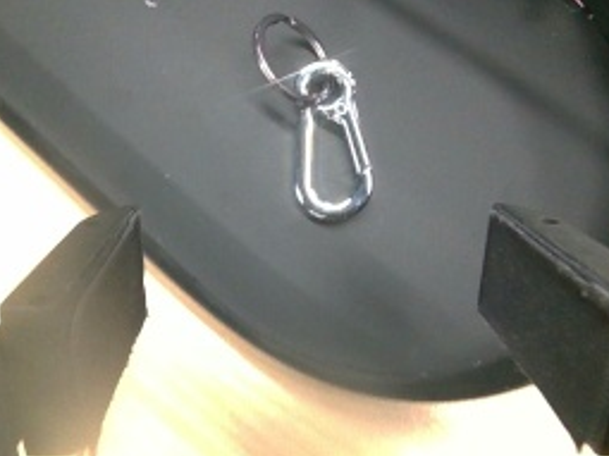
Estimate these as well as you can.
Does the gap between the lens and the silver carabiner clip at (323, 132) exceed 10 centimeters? yes
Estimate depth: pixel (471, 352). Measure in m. 0.155
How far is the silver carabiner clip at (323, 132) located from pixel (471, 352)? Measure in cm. 7.8
